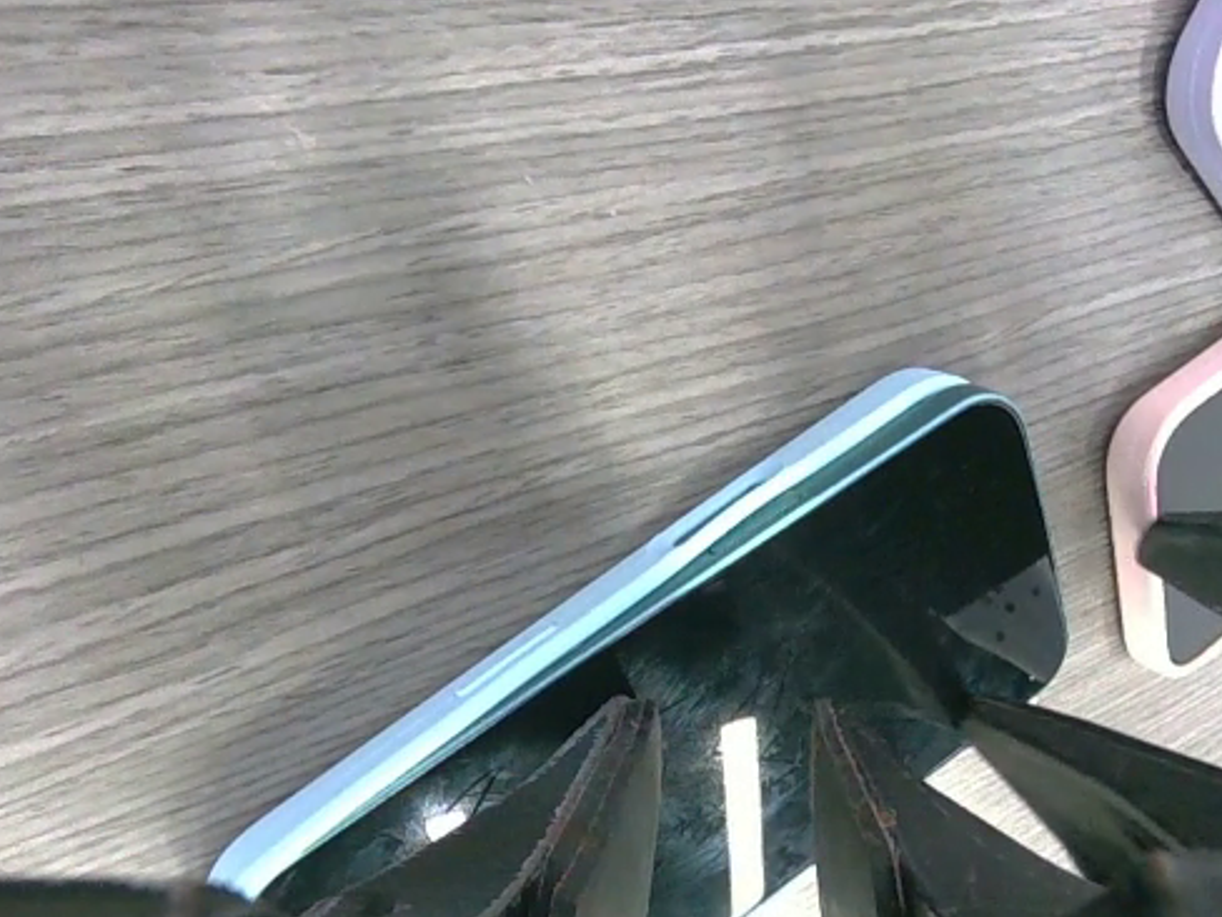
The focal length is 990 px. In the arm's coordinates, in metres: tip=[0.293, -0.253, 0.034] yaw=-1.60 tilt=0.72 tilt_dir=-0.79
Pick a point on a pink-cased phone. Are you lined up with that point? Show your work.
Pink-cased phone: at (1143, 434)
Where the gripper would land if lowered straight down: (686, 689)
Offset right in the image: about 0.109 m
Offset up in the image: about 0.030 m
Image right, in the arm's axes = (cos(yaw), sin(yaw)) = (cos(-1.60), sin(-1.60)) = (-0.029, -1.000)
Image up, in the arm's axes = (-sin(yaw), cos(yaw)) = (1.000, -0.029)
Move = offset right * image right + offset up * image up = 0.109 * (-0.029, -1.000) + 0.030 * (1.000, -0.029) = (0.027, -0.110) m
Goal = tip + move = (0.293, -0.253) + (0.027, -0.110) = (0.320, -0.363) m
Length of the move = sqrt(0.027^2 + (-0.110)^2) = 0.113 m
Lined up (within 0.02 m)? 0.113 >= 0.02, so no
